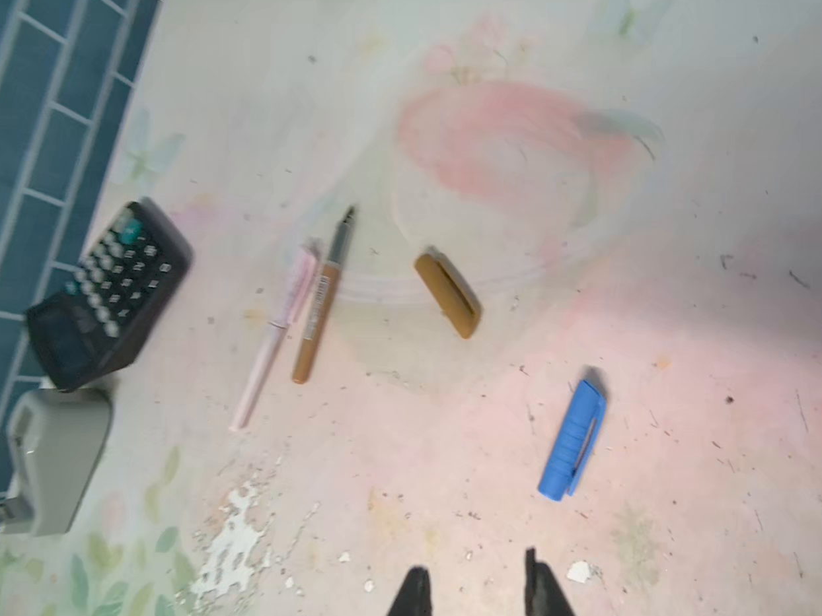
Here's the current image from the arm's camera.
Prompt: Would the blue cap seen at column 574, row 440 have to move leftward in the image to sit directly above or below the gold pen seen at column 321, row 309?
Response: yes

Prompt: If the image were spun half a turn in its own plane, would the pale pink pen seen at column 277, row 336 lie to the left or right of the gold cap seen at column 447, row 293?
Response: right

Prompt: In photo terms, if a rope tied to the blue cap seen at column 574, row 440 is pulled leftwards, does the blue cap seen at column 574, row 440 move away from the centre or toward the centre?
Response: toward the centre

Prompt: For a person facing the camera, which one is on their right, the gold cap seen at column 447, row 293 or the pale pink pen seen at column 277, row 336?
Response: the pale pink pen

